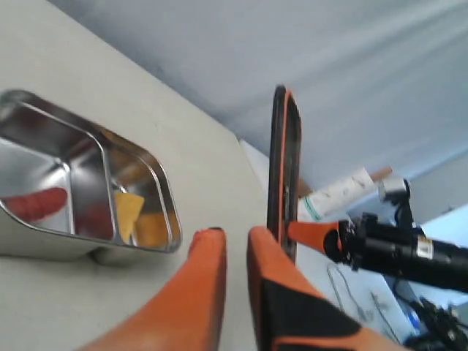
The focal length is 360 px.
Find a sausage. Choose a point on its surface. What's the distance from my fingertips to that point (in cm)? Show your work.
Where the fingertips would meet: at (237, 255), depth ≈ 12.0 cm
Sausage: at (34, 206), depth ≈ 33.1 cm
Forward = object depth - fingertip depth = 33.1 - 12.0 = 21.1 cm
Right of the fingertips ≈ -18.2 cm
Down from the fingertips ≈ 1.1 cm
Distance = √(forward² + right² + down²) = √(21.1² + (-18.2)² + 1.1²) = 27.9 cm
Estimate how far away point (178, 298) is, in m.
0.076
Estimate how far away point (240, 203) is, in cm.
84.9
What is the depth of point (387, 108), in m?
1.307
